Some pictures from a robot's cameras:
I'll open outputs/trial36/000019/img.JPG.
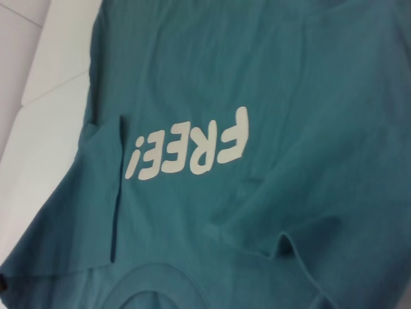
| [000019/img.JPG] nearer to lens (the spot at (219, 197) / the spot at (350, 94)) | spot at (350, 94) |
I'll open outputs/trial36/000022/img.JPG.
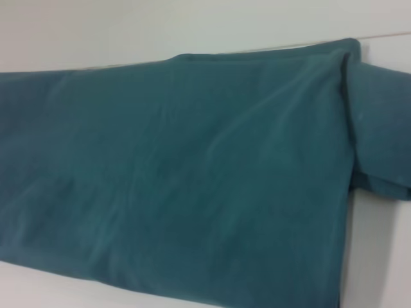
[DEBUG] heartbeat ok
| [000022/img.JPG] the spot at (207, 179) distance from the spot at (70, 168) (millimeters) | 144 |
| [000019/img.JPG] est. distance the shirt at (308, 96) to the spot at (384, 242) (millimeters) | 117 |
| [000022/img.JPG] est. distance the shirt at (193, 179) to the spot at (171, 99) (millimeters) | 97 |
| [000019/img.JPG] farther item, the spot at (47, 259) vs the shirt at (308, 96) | spot at (47, 259) |
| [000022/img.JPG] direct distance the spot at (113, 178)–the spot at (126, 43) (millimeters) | 182 |
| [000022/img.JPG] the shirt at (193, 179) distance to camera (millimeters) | 310 |
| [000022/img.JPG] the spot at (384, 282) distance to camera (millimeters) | 229 |
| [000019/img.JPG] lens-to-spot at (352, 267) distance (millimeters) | 220 |
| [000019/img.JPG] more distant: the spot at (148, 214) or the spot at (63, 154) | spot at (63, 154) |
